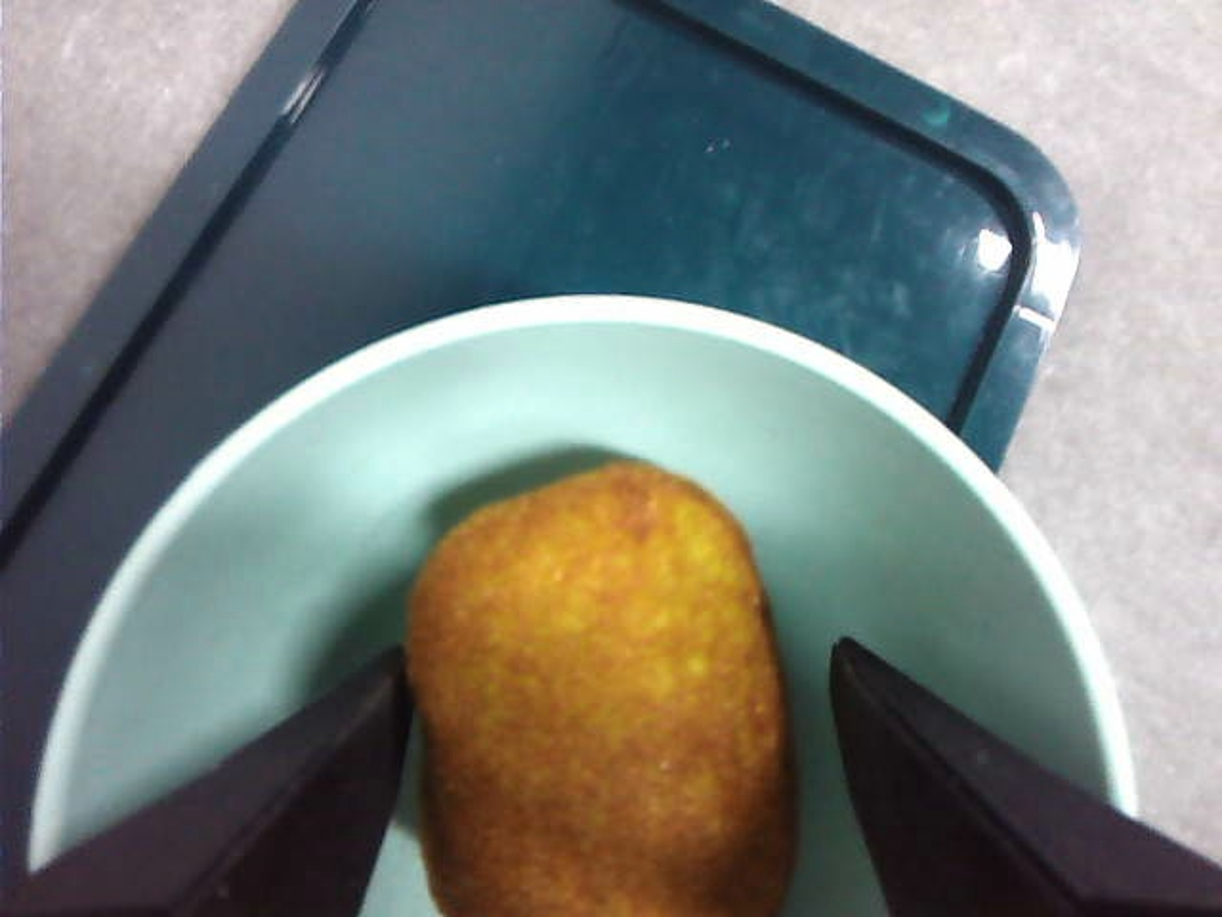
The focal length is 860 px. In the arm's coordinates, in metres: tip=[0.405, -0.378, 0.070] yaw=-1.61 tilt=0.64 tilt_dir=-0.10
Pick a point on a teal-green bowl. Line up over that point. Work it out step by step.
Teal-green bowl: at (264, 581)
Spot straight below the gripper: (632, 668)
Offset right in the image ≈ -0.050 m
Offset up in the image ≈ 0.011 m
Image right, in the arm's axes = (cos(yaw), sin(yaw)) = (cos(-1.61), sin(-1.61)) = (-0.039, -0.999)
Image up, in the arm's axes = (-sin(yaw), cos(yaw)) = (0.999, -0.039)
Move = offset right * image right + offset up * image up = -0.050 * (-0.039, -0.999) + 0.011 * (0.999, -0.039) = (0.013, 0.050) m
New position = tip + move = (0.405, -0.378) + (0.013, 0.050) = (0.418, -0.328) m
Distance to move = sqrt(0.013^2 + 0.050^2) = 0.052 m
Lined up before the move (within 0.02 m)? 0.052 >= 0.02, so no
